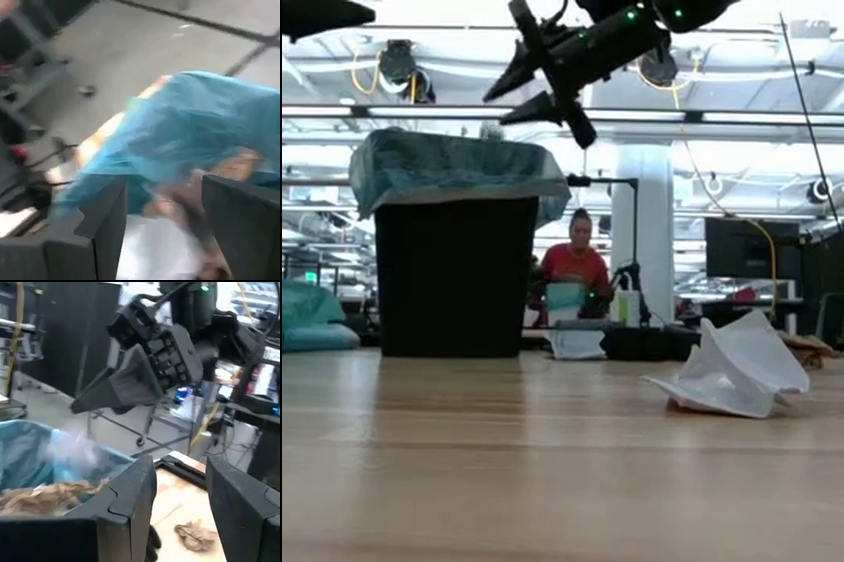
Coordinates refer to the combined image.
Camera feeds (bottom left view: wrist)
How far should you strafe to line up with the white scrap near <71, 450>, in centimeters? left: 12.8 centimeters
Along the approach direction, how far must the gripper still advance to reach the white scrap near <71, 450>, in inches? 8.0 inches
